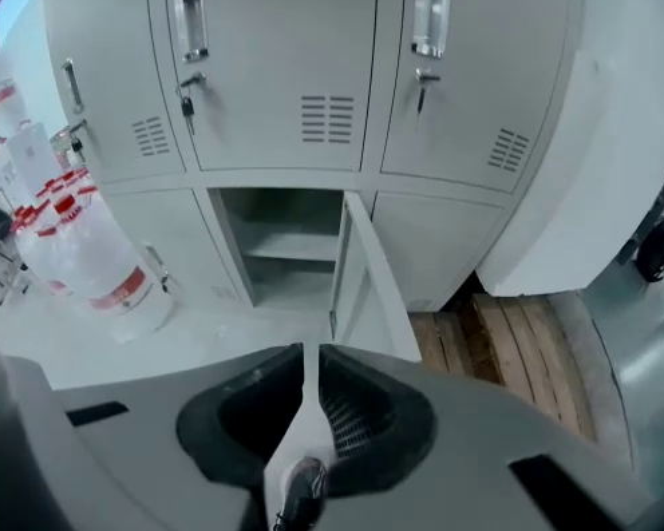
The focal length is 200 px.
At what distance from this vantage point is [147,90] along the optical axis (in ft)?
0.546

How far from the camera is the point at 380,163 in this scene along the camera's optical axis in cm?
30.0

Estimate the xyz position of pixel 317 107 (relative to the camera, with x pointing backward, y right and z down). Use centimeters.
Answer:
(-23.2, -1.5, -21.9)

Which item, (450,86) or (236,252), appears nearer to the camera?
(450,86)

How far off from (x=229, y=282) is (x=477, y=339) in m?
0.815

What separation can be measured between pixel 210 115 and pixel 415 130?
1.030ft

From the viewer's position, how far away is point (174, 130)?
22.7cm

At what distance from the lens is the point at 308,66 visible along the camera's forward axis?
0.189 m

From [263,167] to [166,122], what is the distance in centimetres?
18.6

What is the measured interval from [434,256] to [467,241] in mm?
86

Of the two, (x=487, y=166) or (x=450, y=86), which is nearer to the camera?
(x=450, y=86)

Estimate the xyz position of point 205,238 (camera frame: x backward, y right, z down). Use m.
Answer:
(-0.404, -0.287, -0.057)

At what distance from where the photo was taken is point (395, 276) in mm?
512

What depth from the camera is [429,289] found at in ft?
1.842

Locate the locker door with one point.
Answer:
[368, 289]

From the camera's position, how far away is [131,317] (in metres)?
0.471

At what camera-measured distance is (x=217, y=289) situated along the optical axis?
547 millimetres

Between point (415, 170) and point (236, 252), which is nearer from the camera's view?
point (415, 170)
